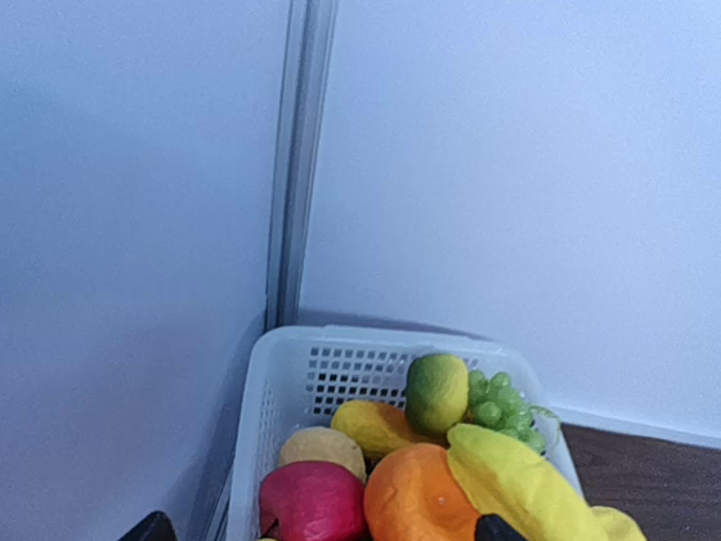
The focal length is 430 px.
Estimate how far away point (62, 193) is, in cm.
10.1
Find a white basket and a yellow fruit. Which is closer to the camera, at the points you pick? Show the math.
White basket: pixel (307, 370), depth: about 39.4 cm
Yellow fruit: pixel (439, 376), depth: about 34.1 cm
Comparison: 34.1 < 39.4
Closer to the camera: yellow fruit
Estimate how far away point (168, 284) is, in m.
0.190
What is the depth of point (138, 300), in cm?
16.5
